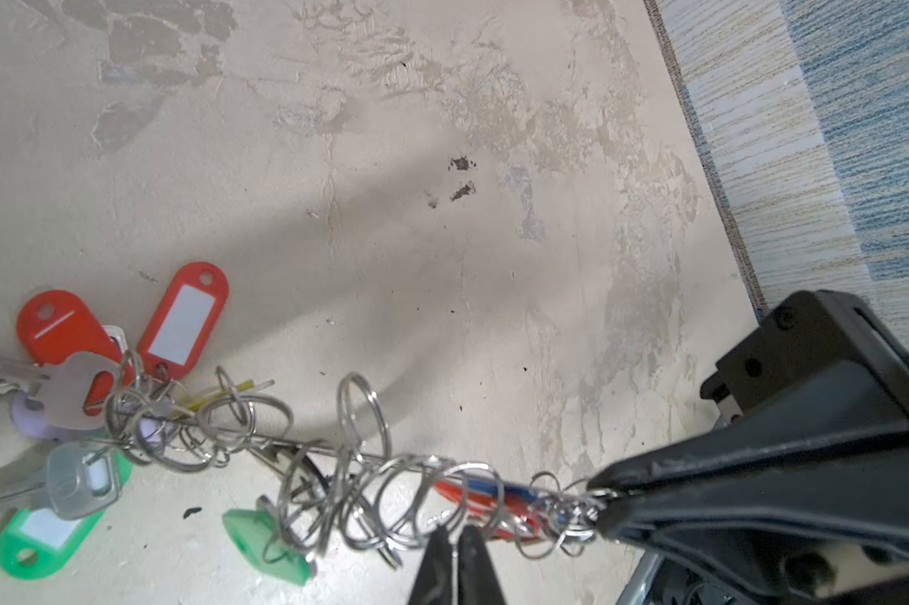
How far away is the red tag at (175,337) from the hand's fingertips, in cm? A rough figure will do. 15 cm
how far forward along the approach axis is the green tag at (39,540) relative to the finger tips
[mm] 44 mm
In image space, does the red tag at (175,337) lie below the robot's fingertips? no
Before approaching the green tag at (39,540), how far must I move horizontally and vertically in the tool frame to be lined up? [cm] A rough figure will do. 14 cm left; 6 cm down
